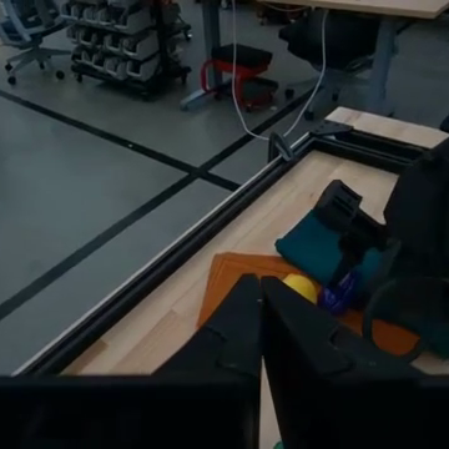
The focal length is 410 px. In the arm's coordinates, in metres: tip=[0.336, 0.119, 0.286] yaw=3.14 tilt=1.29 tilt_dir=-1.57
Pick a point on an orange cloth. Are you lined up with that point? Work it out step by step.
Orange cloth: at (393, 338)
Where the gripper would land if lowered straight down: below the image
Gap right in the image ≈ 0.160 m
Gap up in the image ≈ 0.189 m
Image right, in the arm's axes = (cos(yaw), sin(yaw)) = (cos(3.14), sin(3.14)) = (-1.000, 0.002)
Image up, in the arm's axes = (-sin(yaw), cos(yaw)) = (-0.002, -1.000)
Move = gap right × image right + gap up × image up = 0.160 × (-1.000, 0.002) + 0.189 × (-0.002, -1.000) = (-0.160, -0.189) m
Target = tip + move = (0.336, 0.119) + (-0.160, -0.189) = (0.176, -0.070) m
Distance to move = √((-0.160)² + (-0.189)²) = 0.248 m
Lined up (within 0.02 m)? 0.248 ≥ 0.02, so no
